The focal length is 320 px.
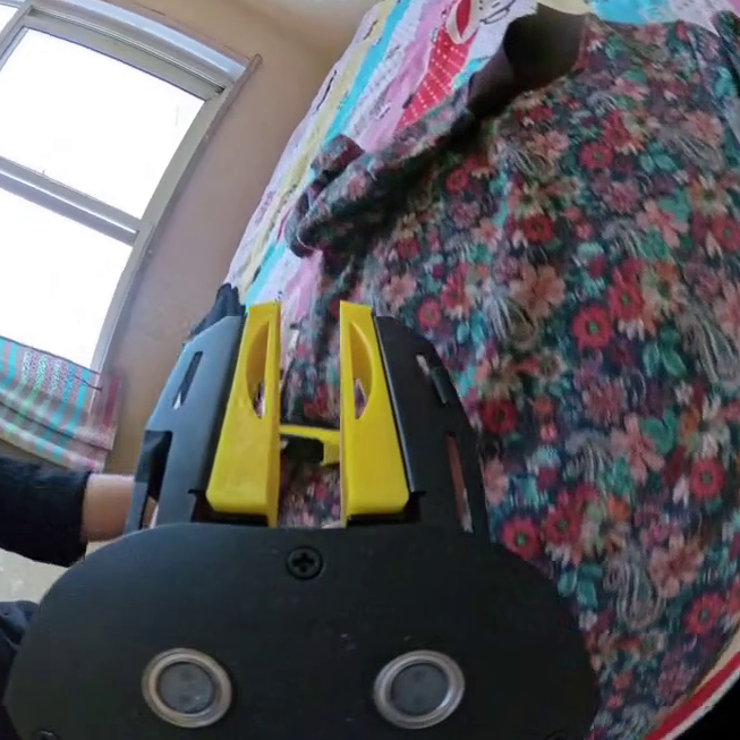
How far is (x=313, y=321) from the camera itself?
354mm

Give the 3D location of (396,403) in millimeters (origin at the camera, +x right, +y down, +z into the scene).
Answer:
(7, 9, 84)

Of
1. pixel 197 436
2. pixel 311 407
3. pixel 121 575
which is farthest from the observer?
pixel 311 407

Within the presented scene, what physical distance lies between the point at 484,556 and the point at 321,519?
0.796 feet

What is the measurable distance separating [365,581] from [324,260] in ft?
1.163

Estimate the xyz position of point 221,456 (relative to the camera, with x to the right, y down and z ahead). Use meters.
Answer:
(-0.033, 0.021, 0.066)

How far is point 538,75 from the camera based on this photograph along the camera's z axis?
183 mm

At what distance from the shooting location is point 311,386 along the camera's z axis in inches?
13.08

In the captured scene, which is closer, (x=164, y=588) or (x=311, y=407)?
(x=164, y=588)

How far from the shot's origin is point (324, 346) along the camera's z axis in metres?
0.332

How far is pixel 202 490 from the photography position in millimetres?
60

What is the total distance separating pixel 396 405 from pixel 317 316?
28.1 cm

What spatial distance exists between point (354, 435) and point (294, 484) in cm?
26.4

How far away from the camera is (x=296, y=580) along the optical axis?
1.84 inches

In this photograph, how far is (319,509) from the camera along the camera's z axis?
0.275 metres

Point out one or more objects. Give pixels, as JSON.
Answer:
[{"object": "striped bed cover", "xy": [485, 13]}]

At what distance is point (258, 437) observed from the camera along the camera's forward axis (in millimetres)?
72
